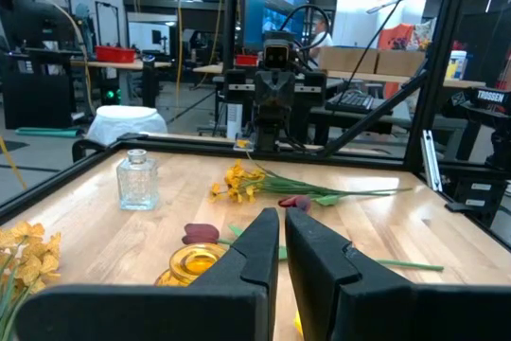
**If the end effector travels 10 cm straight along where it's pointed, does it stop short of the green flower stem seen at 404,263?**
Yes.

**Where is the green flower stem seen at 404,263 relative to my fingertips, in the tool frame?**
Right: 18.9 cm / down: 19.3 cm / forward: 24.1 cm.

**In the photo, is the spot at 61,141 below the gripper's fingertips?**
No.

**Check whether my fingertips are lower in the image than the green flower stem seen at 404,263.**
No.

